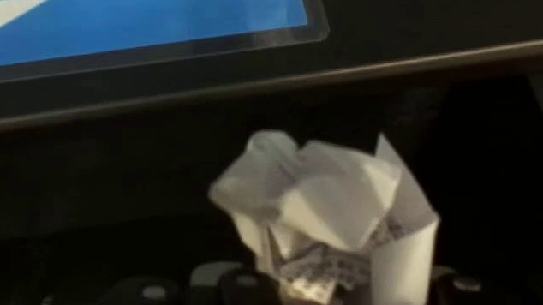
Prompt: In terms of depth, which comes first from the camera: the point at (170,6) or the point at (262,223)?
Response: the point at (262,223)

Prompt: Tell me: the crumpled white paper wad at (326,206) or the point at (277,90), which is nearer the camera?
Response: the crumpled white paper wad at (326,206)

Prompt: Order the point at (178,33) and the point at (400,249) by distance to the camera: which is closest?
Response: the point at (400,249)

